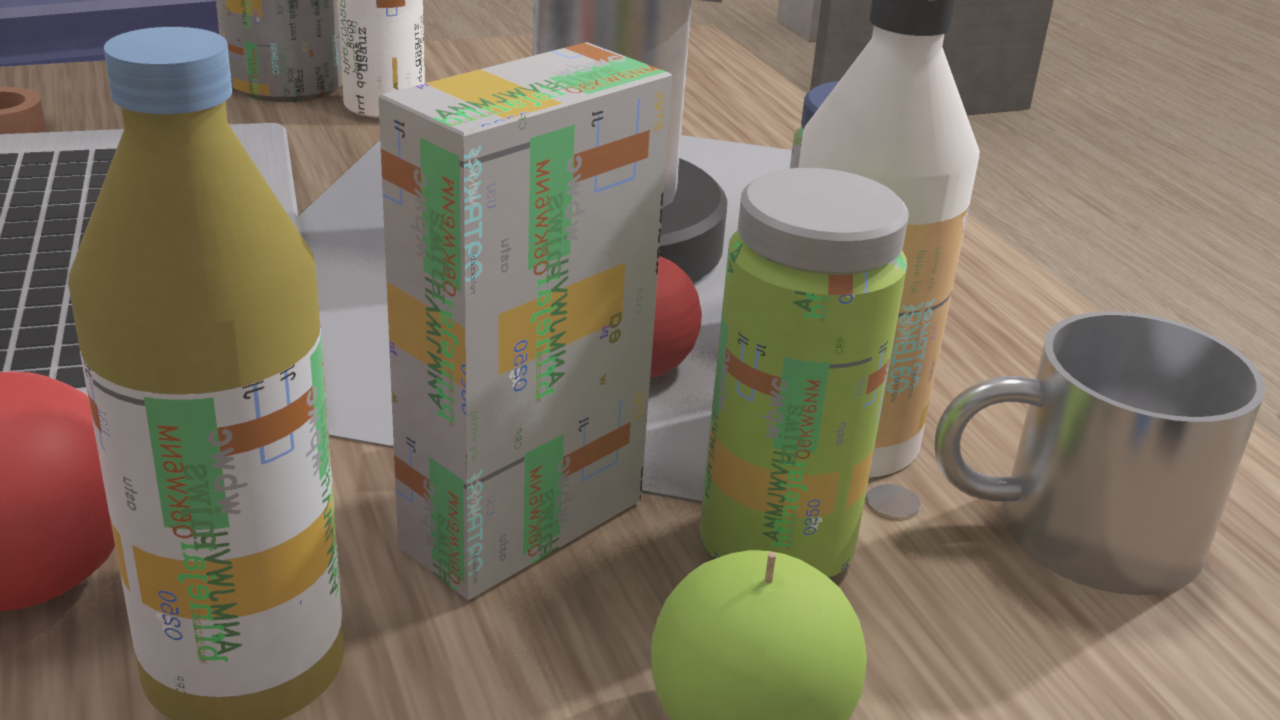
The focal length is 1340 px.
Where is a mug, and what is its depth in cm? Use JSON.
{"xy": [1112, 459], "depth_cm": 48.1}
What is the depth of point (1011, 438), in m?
0.59
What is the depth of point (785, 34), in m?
3.55
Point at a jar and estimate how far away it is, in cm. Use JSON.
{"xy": [802, 364], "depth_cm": 44.0}
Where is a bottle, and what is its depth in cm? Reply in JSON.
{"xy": [207, 398], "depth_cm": 36.0}
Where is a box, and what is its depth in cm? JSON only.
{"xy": [520, 303], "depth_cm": 43.5}
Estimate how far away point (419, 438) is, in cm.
46.4
